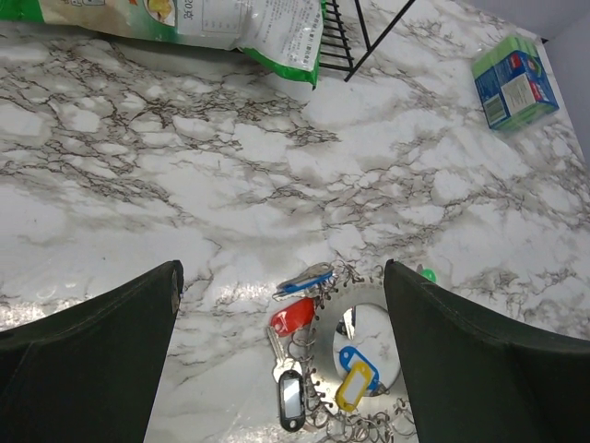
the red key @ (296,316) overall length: 43 millimetres
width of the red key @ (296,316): 21 millimetres
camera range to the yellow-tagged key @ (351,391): 327 millimetres
